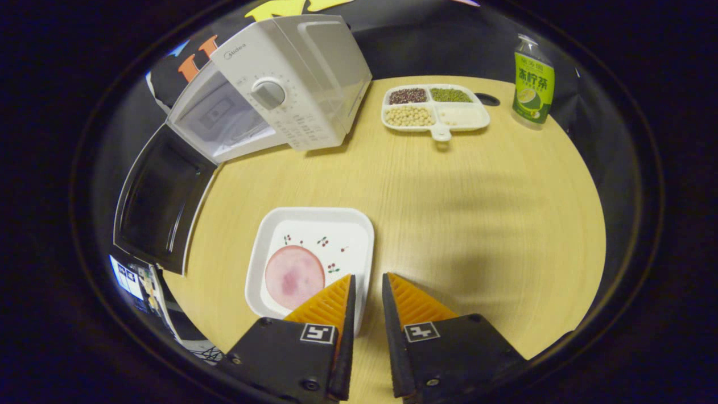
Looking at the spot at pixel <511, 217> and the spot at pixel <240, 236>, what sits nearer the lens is the spot at pixel <511, 217>.
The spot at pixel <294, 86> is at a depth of 140mm.
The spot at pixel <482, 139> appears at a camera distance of 176mm.
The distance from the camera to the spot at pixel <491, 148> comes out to 165mm.
